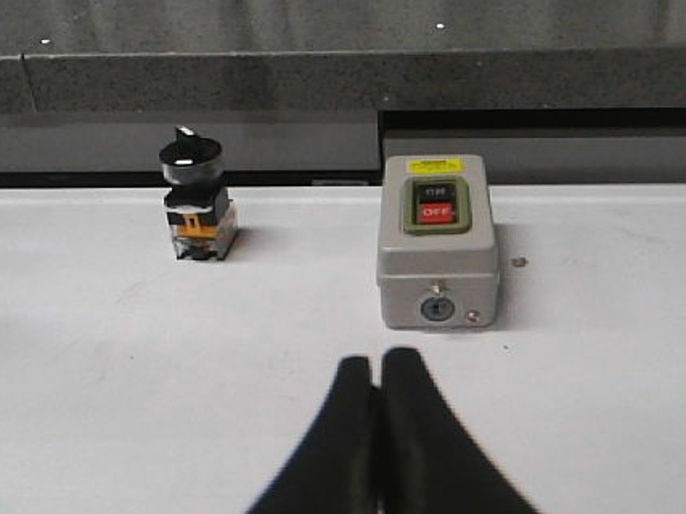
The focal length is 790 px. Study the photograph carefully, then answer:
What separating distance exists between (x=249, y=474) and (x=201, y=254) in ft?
0.539

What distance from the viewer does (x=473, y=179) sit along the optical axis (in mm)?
422

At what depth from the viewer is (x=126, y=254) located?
0.477 metres

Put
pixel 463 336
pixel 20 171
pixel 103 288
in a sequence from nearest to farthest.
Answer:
pixel 463 336
pixel 103 288
pixel 20 171

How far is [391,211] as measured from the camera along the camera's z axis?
0.405 m

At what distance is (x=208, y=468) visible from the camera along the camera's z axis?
1.102 ft

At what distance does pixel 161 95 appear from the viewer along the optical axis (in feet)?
1.643

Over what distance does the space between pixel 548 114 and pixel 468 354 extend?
19.2cm

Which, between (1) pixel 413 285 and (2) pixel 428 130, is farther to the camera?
(2) pixel 428 130

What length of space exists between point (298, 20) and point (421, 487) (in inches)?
19.55

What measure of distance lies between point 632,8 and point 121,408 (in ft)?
1.309

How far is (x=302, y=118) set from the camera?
0.512m

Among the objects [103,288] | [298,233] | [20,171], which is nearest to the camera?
[103,288]

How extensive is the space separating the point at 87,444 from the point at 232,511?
0.253 ft

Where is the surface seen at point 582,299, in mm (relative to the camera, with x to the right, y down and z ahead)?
(124, 22, 410)

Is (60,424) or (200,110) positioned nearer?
(60,424)

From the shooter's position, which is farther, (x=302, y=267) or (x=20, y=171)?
(x=20, y=171)

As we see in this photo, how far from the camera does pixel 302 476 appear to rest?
0.082 metres

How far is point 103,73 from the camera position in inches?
19.54

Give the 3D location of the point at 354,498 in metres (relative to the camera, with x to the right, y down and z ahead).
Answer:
(0.001, 0.023, 0.078)

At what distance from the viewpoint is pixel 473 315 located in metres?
0.388

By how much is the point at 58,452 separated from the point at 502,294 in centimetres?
22.4

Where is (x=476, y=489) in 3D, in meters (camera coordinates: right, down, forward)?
(0.013, 0.022, 0.078)
